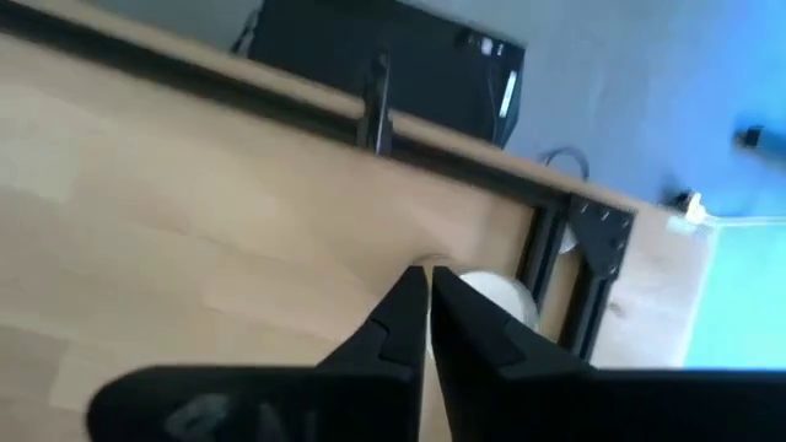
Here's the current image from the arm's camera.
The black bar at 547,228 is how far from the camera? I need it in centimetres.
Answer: Around 32.4 cm
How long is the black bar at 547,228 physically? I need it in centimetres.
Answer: Around 6.7 cm
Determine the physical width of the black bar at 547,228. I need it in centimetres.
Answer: Around 2.5 cm
